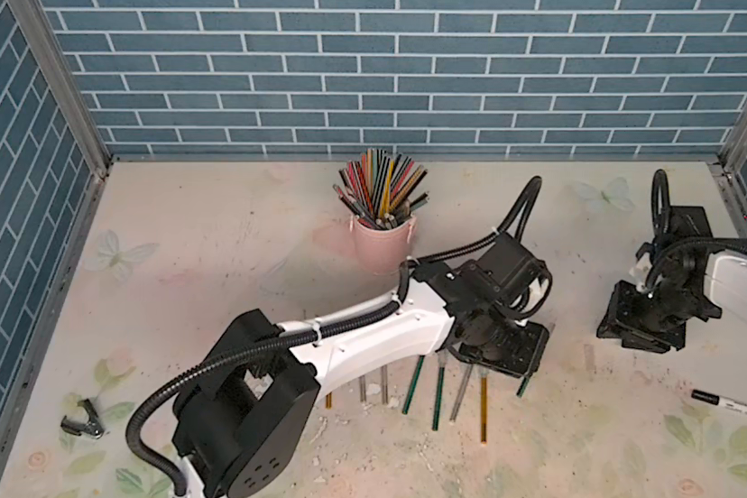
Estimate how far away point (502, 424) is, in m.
0.915
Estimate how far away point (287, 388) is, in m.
0.499
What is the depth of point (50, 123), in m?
1.117
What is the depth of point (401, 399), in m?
0.937
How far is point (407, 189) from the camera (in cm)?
101.2
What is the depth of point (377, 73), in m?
1.124
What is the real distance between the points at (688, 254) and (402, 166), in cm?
43.6
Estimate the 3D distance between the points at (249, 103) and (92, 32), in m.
0.270
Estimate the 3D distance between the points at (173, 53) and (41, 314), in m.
0.474
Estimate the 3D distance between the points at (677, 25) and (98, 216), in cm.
101.6
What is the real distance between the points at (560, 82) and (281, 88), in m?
0.482
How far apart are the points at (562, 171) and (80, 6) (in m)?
0.867
